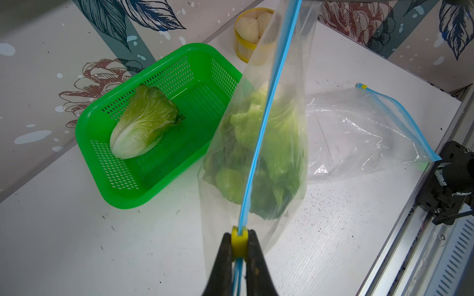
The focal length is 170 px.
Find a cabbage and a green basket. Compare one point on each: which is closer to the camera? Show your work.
Cabbage: at (150, 115), depth ≈ 37.9 cm
Green basket: at (195, 75), depth ≈ 49.9 cm
Comparison: 37.9 < 49.9
Answer: cabbage
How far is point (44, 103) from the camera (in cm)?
40.3
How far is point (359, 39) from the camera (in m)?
0.62
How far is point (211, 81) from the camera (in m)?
0.51
